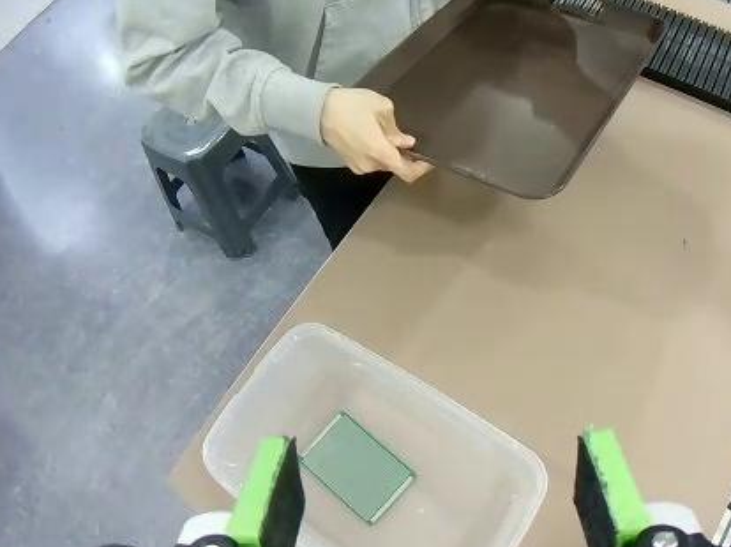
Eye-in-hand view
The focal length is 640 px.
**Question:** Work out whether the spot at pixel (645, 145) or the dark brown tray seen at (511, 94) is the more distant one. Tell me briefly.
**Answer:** The spot at pixel (645, 145), it's more distant.

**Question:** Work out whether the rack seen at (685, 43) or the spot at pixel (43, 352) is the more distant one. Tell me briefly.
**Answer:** The spot at pixel (43, 352), it's more distant.

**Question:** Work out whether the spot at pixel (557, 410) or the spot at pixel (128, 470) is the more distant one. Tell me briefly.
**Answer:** The spot at pixel (128, 470), it's more distant.

